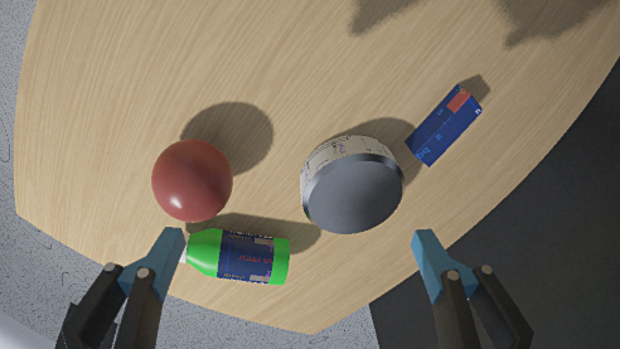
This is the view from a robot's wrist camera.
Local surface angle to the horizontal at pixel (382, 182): 0°
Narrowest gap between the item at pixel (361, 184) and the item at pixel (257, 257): 4 centimetres
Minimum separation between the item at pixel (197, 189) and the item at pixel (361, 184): 5 centimetres
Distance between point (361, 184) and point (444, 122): 8 centimetres
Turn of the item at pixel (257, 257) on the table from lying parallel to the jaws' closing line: 15°
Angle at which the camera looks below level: 53°
